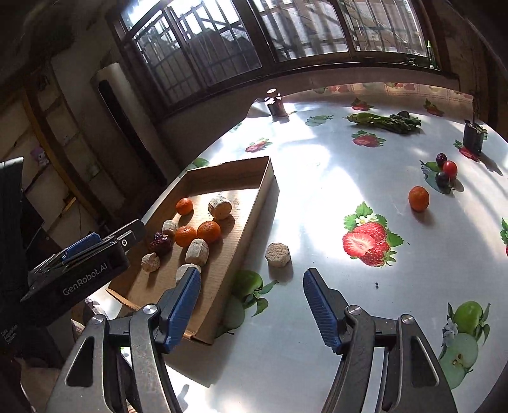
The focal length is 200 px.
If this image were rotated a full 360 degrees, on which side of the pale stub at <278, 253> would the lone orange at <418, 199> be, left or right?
Right.
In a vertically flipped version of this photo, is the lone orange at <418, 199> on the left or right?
Right.
